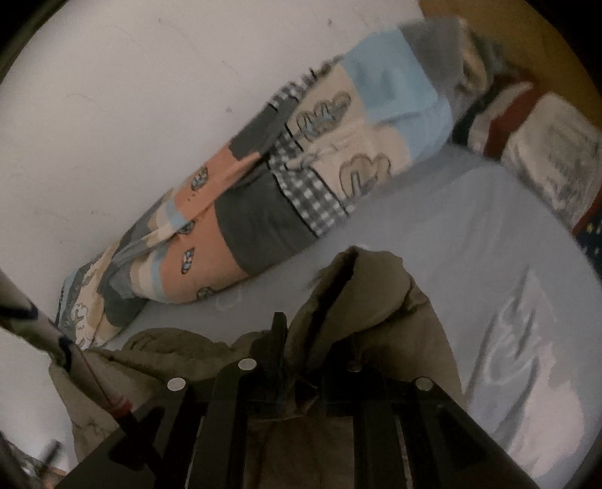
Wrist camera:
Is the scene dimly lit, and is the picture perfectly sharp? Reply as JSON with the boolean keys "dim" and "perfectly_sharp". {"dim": true, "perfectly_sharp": false}
need distance the point at pixel (263, 181) to pixel (422, 138)
Measure in centimeters. 26.5 centimetres
camera to the point at pixel (263, 181) distance pls
Measure in centimeters. 36.5 centimetres
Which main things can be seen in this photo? Patterned bedding, a brownish-green cloth item, a grey sheet, a pale wall, black gripper parts
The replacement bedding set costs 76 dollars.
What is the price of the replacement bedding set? The replacement bedding set costs 76 dollars.
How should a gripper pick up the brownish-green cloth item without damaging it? Pinch a raised fold gently and lift slowly so the fabric doesn't snag or tear.
